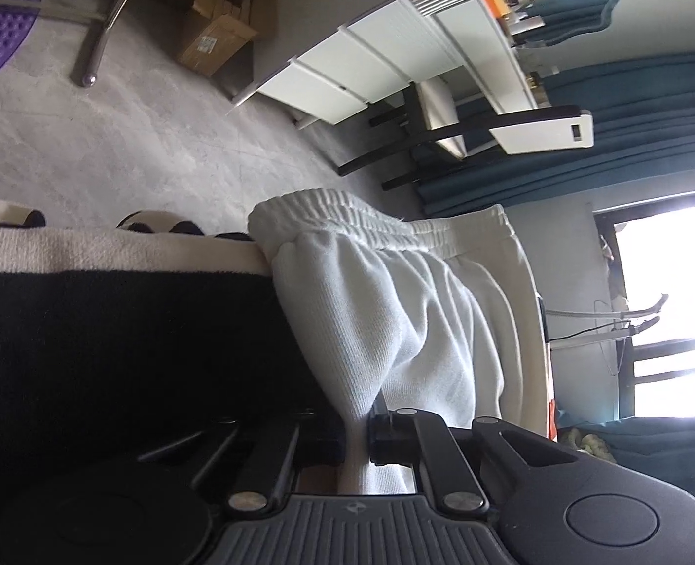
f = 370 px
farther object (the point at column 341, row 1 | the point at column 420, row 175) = The point at column 420, row 175
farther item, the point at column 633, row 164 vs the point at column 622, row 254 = The point at column 622, row 254
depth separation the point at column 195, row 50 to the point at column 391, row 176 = 0.94 m
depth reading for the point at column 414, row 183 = 2.05 m
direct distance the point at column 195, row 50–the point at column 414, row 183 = 1.44 m
